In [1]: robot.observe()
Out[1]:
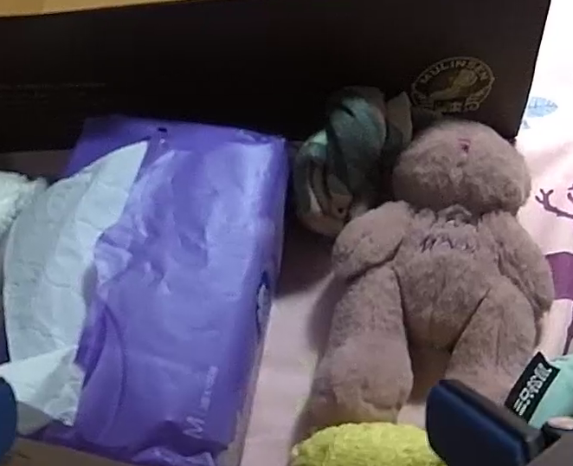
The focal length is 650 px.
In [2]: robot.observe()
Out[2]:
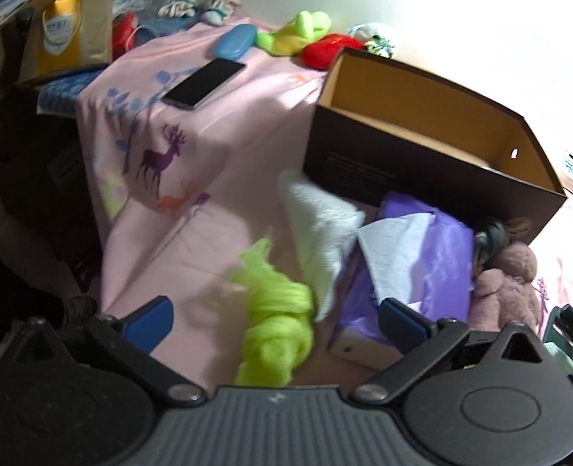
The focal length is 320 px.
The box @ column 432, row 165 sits 0.28m from the camera.
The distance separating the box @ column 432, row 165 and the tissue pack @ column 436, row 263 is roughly 0.10m.
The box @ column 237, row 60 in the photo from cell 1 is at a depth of 0.29m.
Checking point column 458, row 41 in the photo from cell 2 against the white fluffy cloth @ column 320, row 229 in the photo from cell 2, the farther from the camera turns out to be point column 458, row 41 in the photo from cell 2.
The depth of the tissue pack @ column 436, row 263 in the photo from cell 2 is 0.24m.
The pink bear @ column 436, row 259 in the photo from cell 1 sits 0.26m from the camera.
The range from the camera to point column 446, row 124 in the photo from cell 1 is 0.29m.
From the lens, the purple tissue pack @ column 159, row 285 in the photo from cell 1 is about 0.23m away.
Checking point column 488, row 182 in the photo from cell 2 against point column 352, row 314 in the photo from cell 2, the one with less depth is point column 352, row 314 in the photo from cell 2.
